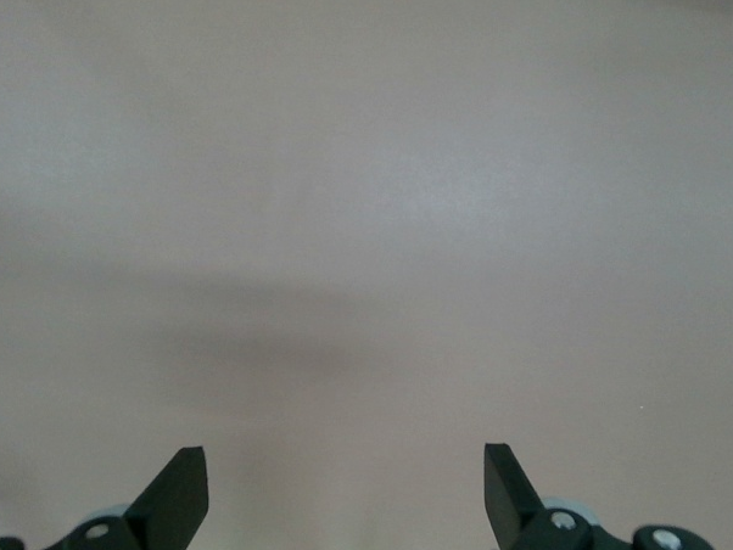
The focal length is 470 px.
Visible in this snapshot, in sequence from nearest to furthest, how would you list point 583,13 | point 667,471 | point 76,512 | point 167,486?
point 167,486, point 583,13, point 667,471, point 76,512

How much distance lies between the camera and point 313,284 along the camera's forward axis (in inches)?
26.41

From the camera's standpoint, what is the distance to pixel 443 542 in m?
0.708

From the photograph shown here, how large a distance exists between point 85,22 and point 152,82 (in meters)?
0.117

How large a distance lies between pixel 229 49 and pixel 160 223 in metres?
0.257

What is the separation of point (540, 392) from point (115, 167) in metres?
0.683

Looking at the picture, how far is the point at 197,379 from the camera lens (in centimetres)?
69.3

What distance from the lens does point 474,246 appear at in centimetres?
65.5

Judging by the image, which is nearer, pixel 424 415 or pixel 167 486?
pixel 167 486

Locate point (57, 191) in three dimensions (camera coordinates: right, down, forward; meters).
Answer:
(-0.435, -0.118, 0.670)

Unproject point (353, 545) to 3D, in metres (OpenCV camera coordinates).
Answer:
(-0.020, 0.417, 0.715)

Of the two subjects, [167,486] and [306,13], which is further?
[306,13]

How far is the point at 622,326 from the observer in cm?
65.9

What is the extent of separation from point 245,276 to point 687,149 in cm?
63.4

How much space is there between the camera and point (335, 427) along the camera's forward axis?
69.4 cm

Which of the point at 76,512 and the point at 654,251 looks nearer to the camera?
the point at 654,251

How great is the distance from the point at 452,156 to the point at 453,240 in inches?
4.51

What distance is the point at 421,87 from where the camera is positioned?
0.634 meters

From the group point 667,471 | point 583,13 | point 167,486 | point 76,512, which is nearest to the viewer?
point 167,486

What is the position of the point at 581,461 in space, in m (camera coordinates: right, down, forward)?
(0.319, 0.278, 0.684)

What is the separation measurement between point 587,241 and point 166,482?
0.643 meters

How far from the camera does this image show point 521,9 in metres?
0.616

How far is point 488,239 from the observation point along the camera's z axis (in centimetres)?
65.3
